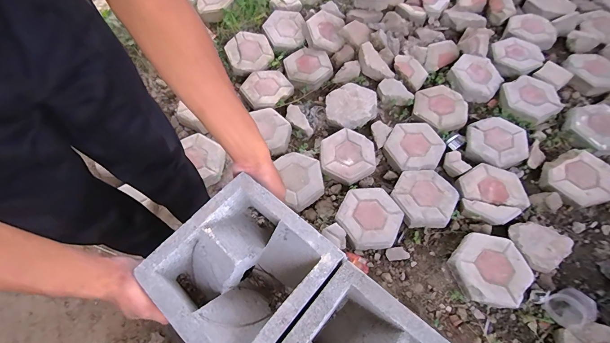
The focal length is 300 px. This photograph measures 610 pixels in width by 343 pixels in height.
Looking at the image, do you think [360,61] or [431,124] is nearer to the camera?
[431,124]

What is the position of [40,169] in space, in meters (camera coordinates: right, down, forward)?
(-0.415, -0.004, 0.476)

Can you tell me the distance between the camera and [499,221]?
0.982m

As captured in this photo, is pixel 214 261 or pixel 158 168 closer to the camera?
pixel 214 261

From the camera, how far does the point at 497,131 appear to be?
1159mm

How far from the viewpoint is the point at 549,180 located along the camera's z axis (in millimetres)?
1064

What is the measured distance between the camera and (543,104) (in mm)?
1212

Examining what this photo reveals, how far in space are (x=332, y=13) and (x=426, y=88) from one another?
1.858ft

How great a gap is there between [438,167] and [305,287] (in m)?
0.903

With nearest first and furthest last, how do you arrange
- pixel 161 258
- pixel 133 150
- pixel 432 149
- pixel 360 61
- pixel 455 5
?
pixel 161 258, pixel 133 150, pixel 432 149, pixel 360 61, pixel 455 5

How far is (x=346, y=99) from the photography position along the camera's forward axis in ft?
4.081

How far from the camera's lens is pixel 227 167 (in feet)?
3.718

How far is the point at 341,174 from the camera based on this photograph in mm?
1100

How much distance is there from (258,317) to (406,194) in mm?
766

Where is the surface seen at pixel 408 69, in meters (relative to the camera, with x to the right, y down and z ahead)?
(0.441, -0.435, 1.297)

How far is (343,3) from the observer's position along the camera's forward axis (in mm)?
1486

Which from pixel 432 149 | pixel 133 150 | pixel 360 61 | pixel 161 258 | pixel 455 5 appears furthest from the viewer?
pixel 455 5

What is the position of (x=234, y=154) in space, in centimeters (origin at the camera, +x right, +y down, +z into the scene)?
(-10.4, -2.6, 44.7)

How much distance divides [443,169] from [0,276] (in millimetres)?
1148

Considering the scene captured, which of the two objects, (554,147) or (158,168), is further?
(554,147)

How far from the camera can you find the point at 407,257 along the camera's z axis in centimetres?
97.9

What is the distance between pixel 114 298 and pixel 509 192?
112.6 cm

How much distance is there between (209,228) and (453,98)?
3.760 ft
